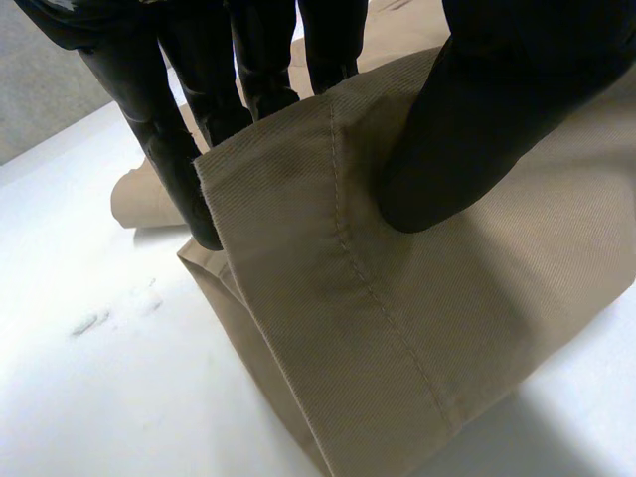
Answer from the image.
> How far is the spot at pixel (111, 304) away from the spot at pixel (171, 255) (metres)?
0.046
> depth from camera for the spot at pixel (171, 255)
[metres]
0.255
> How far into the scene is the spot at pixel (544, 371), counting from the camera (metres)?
0.145
